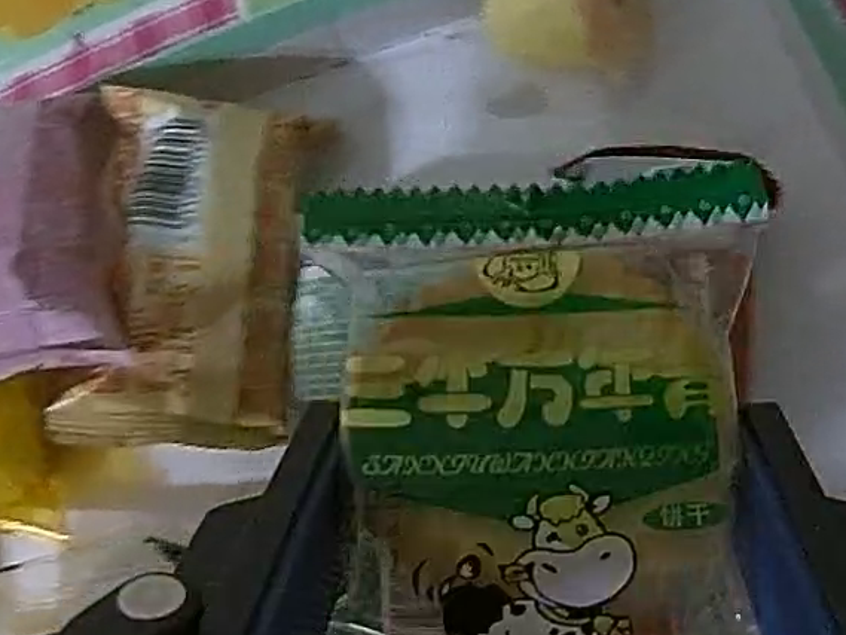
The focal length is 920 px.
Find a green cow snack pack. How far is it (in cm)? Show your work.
Pixel: (534, 385)
Edge pixels: (347, 456), (736, 450)
Size in the image = sqrt((736 - 347)^2 + (456 - 450)^2) = 389 px
Actual size: about 4.7 cm
Depth = focal length * actual size / size in the image = 920 * 4.7 / 389 = 11.1 cm
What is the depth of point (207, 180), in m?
0.219
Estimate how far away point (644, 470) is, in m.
0.105
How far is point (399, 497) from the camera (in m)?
0.106
